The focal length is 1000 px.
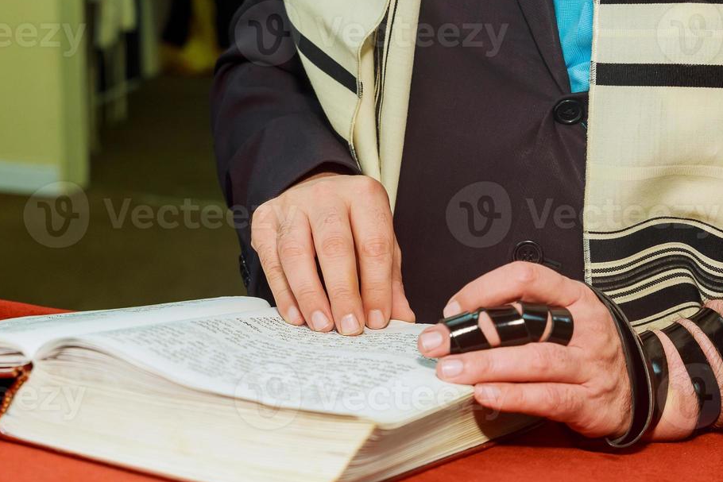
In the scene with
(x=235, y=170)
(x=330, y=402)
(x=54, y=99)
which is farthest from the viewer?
(x=54, y=99)

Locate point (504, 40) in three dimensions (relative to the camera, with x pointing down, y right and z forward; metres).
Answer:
(-0.17, 0.12, 0.85)

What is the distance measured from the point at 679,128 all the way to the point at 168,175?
3.93 metres

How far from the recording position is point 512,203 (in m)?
0.83

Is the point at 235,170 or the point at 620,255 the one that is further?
the point at 235,170

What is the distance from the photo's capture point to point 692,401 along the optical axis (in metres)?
0.60

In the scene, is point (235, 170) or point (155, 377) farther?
point (235, 170)

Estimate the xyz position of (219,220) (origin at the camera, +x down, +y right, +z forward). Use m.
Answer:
(-0.08, -0.58, 4.07)

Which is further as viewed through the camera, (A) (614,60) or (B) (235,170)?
(B) (235,170)

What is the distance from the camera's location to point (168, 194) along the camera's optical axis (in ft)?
14.0

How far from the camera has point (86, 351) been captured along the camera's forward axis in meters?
0.50

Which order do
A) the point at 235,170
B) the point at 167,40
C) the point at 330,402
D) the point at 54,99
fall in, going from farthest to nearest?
the point at 167,40 → the point at 54,99 → the point at 235,170 → the point at 330,402

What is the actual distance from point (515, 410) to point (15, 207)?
384 centimetres

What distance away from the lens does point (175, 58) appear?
6740 mm

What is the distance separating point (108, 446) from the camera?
1.65 feet

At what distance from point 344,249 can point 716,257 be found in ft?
0.93

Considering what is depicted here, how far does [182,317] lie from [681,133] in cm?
39

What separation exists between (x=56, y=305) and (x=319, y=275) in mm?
2530

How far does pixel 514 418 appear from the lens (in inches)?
23.4

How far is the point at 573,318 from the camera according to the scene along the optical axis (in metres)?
0.57

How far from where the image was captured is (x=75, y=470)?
0.49 m

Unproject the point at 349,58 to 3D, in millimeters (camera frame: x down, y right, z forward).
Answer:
(-157, -11, 861)

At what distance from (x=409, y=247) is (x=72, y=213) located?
3.57 m
